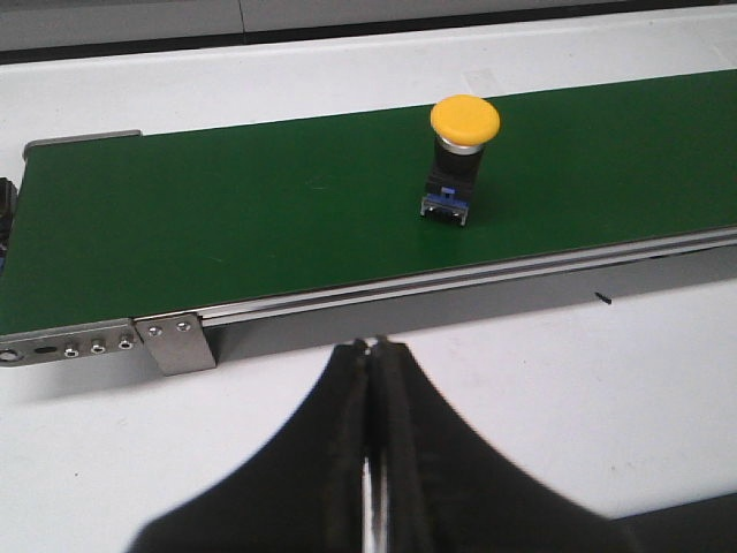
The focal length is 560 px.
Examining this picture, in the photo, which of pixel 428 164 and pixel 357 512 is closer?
pixel 357 512

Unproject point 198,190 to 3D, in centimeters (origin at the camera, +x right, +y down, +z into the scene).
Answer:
(-11.2, -4.0, 37.2)

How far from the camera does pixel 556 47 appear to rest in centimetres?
59.5

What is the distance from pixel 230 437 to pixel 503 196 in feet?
0.76

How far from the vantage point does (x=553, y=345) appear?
38.9 centimetres

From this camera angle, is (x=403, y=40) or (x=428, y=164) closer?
(x=428, y=164)

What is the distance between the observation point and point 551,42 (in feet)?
1.97

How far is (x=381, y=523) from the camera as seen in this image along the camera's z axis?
0.09 m

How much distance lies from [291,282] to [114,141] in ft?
0.58

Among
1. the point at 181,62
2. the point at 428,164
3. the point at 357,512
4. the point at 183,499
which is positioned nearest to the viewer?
the point at 357,512

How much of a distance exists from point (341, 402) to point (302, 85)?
49.4cm

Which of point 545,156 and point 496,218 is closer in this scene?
point 496,218

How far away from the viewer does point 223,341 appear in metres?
0.38

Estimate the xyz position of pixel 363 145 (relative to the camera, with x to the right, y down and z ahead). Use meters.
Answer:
(-0.004, -0.075, 0.401)

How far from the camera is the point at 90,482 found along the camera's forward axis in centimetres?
32.8

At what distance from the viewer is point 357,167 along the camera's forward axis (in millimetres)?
388

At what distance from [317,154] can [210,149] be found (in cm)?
7.5

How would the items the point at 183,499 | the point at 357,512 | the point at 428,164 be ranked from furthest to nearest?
the point at 428,164 → the point at 183,499 → the point at 357,512

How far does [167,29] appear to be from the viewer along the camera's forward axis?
56.4 centimetres

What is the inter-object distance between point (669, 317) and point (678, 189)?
0.09m

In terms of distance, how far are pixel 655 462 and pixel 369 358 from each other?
12.00 inches

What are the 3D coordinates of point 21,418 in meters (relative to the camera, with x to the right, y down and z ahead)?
(-0.213, 0.103, 0.349)

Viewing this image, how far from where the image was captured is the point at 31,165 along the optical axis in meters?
0.38
